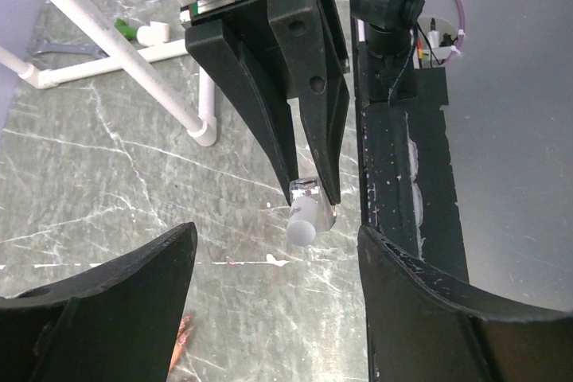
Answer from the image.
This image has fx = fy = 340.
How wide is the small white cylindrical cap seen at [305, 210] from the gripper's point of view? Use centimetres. 1.3 centimetres
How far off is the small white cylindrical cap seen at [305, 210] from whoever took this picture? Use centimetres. 18.2 centimetres
